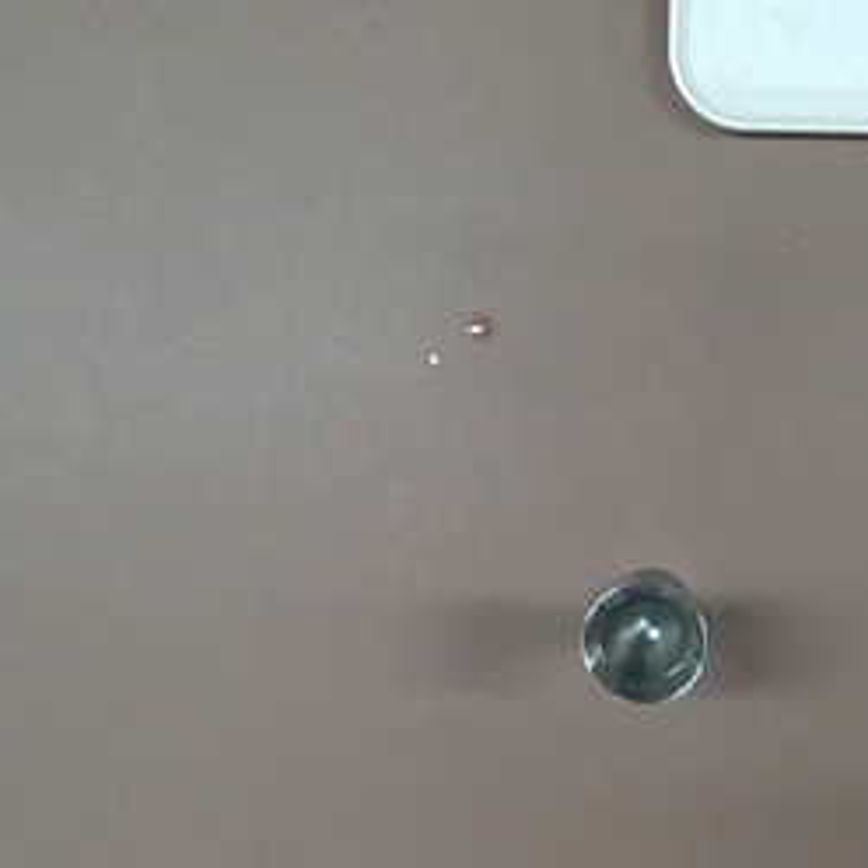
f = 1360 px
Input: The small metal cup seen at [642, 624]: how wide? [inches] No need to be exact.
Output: 2
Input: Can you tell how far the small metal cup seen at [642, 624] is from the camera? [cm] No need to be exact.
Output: 52
